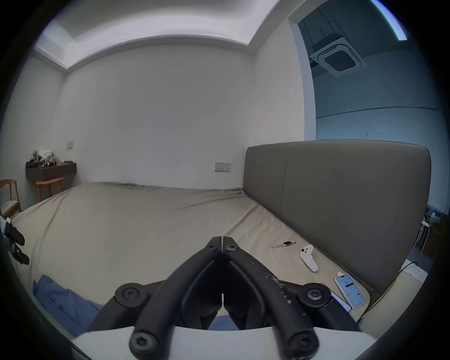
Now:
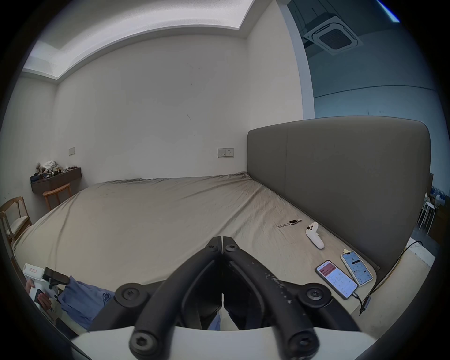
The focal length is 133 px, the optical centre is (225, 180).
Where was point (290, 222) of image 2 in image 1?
[284, 243]
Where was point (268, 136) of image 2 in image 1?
[268, 154]
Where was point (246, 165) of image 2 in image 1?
[242, 181]
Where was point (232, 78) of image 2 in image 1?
[237, 93]
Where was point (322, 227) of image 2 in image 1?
[317, 250]
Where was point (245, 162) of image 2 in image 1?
[241, 178]
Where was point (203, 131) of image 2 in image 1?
[203, 144]
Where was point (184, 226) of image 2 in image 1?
[174, 239]
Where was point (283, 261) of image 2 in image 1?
hidden
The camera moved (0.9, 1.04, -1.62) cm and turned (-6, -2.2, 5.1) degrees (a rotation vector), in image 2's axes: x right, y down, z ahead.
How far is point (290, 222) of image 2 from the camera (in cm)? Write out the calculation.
Match in image 1: (284, 243)
Lens distortion: too large to triangulate
Depth by eye ≈ 57.8 cm
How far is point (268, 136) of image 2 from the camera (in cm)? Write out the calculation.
Match in image 1: (268, 154)
Lens distortion: small
Without the rotation = (268, 154) rotated by (6, 2.2, -5.1) degrees = (272, 135)
Shift in x = 272 - 268 = 4 px, too small to triangulate
Depth by eye ≈ 96.0 cm
